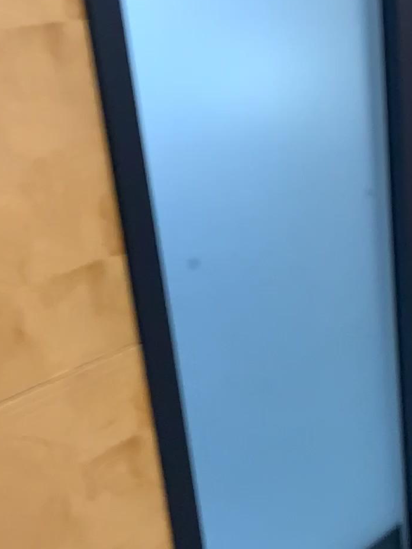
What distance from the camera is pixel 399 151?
5.00 ft

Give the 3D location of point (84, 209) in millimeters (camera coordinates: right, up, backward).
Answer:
(-138, 74, -1085)

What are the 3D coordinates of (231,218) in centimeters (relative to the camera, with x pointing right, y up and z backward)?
(3, 8, -128)

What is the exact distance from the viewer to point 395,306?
1.57 m

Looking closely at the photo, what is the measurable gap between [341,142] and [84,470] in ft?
2.08

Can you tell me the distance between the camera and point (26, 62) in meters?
1.01

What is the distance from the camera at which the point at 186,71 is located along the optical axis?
1.19m

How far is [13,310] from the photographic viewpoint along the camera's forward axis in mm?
1031

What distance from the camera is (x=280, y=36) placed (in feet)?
4.26

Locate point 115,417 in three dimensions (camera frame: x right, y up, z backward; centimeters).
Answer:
(-11, -18, -115)

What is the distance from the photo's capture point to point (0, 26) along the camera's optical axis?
98cm

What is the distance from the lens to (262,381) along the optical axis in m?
1.37

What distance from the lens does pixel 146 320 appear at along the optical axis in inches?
45.4
